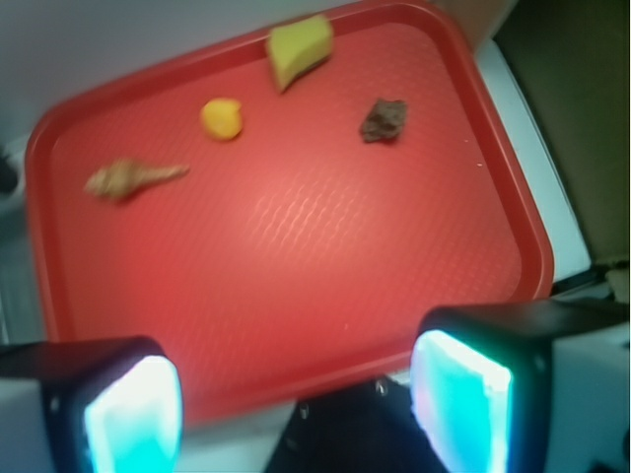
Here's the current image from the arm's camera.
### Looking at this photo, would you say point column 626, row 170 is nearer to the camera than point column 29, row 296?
yep

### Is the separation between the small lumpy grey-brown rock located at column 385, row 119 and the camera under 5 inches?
nope

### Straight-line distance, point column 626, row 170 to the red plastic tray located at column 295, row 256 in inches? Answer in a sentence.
Going straight from point column 626, row 170 to the red plastic tray located at column 295, row 256 covers 10.0 inches.

